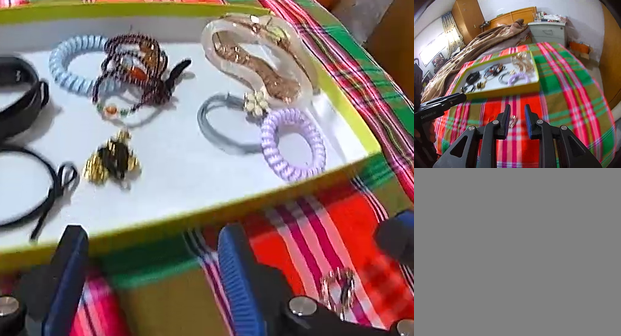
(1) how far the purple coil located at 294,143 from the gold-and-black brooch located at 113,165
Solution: 127 millimetres.
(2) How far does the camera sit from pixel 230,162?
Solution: 216 millimetres.
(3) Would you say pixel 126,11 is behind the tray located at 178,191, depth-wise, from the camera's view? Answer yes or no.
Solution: Yes.
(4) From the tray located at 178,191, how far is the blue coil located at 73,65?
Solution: 105 millimetres.
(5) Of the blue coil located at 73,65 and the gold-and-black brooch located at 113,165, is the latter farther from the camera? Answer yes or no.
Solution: No.
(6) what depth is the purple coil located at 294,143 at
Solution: 246 millimetres.
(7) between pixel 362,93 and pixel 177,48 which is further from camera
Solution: Pixel 362,93.
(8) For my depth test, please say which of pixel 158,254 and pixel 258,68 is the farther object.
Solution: Pixel 258,68.
